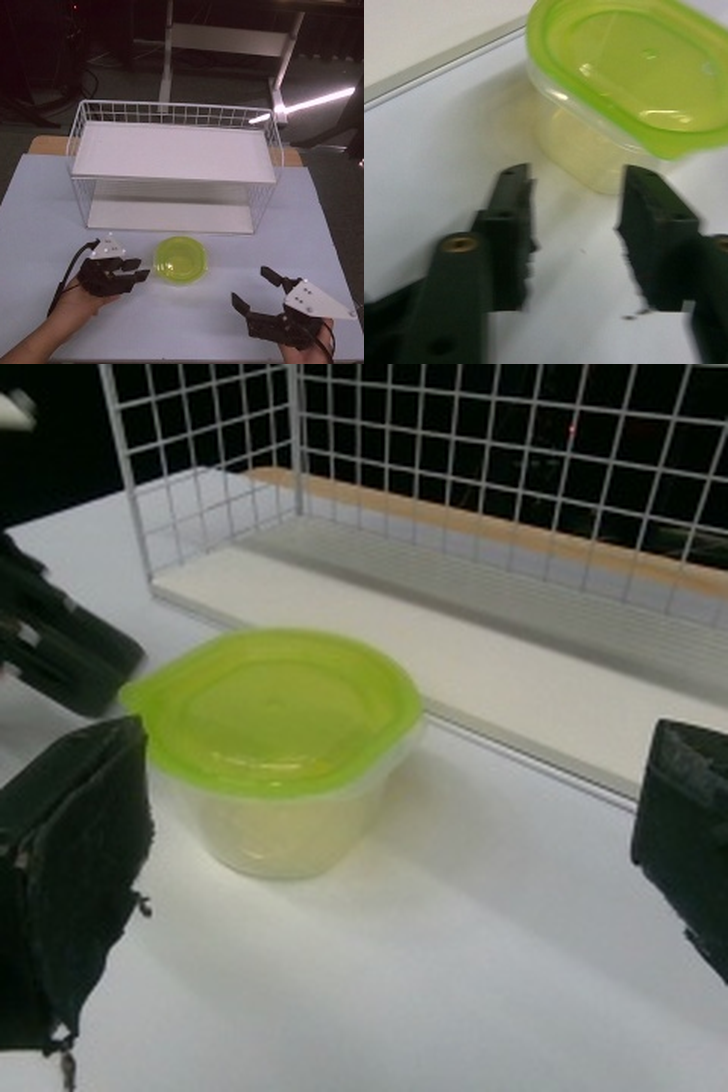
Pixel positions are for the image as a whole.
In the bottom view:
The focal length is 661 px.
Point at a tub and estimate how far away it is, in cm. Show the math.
Pixel: (277, 741)
Opposite edges: (185, 802), (409, 674)
Size in the image = sqrt((409 - 185)^2 + (802 - 674)^2) = 258 px
True size ≈ 9.6 cm
Distance = focal length * true size / size in the image = 661 * 9.6 / 258 = 24.6 cm
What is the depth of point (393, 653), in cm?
36.1
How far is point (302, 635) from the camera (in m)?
0.281
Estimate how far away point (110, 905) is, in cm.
8.2
